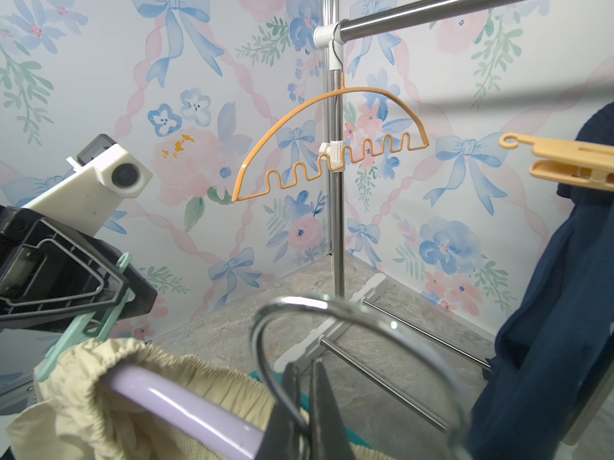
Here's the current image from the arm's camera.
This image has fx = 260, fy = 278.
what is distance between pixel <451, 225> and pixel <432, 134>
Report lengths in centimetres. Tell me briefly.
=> As the crow flies, pixel <451, 225> to pixel <432, 134> is 20.5 cm.
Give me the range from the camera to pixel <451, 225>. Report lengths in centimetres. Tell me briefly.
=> The depth of pixel <451, 225> is 61.5 cm.
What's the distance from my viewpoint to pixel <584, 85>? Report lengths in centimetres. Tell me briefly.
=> Measured from the camera, pixel <584, 85> is 38.9 cm away.
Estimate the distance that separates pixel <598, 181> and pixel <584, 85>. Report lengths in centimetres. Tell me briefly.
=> The estimated distance from pixel <584, 85> to pixel <598, 181> is 39.6 cm.
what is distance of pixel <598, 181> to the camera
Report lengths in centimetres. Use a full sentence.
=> In this image, the depth of pixel <598, 181> is roughly 14.8 cm.
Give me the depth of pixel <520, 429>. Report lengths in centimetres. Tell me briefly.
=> The camera depth at pixel <520, 429> is 18.0 cm.
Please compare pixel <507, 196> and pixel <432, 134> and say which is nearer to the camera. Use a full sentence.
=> Of pixel <507, 196> and pixel <432, 134>, the one in front from the camera's view is pixel <507, 196>.
